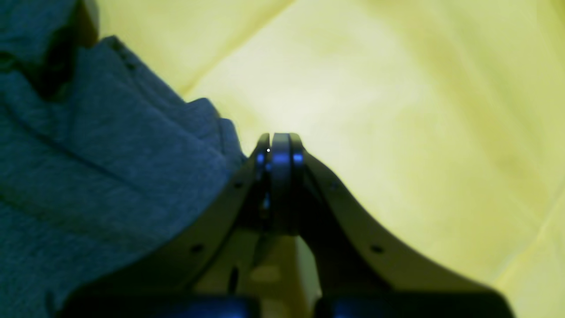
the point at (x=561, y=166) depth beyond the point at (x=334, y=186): 11.8 cm
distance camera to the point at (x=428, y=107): 17.3 cm
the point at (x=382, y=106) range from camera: 16.6 cm
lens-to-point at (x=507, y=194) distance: 19.1 cm
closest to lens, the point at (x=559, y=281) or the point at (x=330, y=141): the point at (x=330, y=141)
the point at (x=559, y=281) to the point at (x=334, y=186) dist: 27.1 cm
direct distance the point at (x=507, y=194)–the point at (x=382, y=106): 13.1 cm
